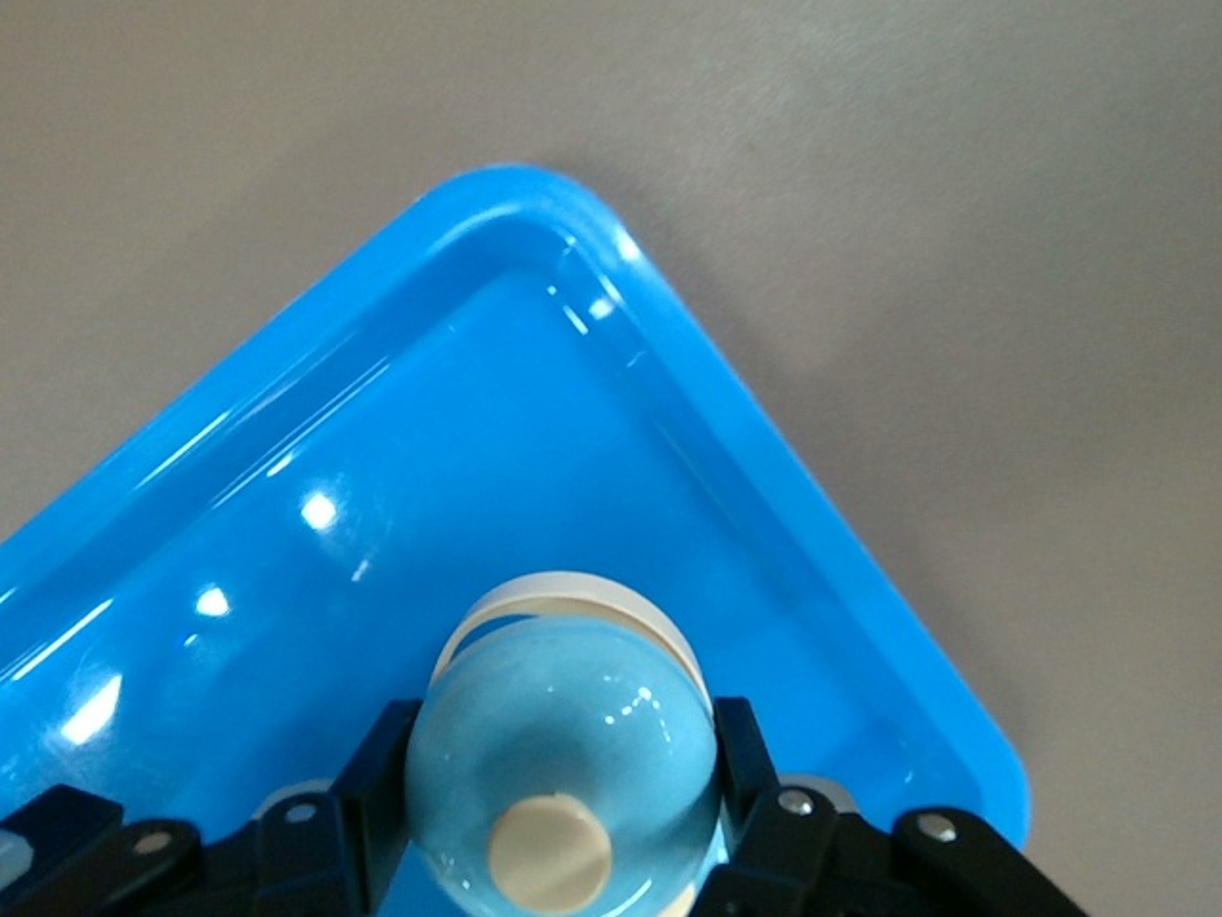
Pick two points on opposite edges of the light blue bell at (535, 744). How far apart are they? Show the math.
Actual size ≈ 5.5 cm
Edge pixels: (409, 744), (716, 744)
Size in pixels = 716 - 409 = 307 px
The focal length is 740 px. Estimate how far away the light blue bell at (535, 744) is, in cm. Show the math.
Distance = focal length · actual size / size in pixels = 740 · 5.5 / 307 = 13.3 cm
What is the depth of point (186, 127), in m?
0.220
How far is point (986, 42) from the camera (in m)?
0.224
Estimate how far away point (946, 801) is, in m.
0.234
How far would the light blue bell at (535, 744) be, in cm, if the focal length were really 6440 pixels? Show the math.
Distance = focal length · actual size / size in pixels = 6440 · 5.5 / 307 = 115.4 cm
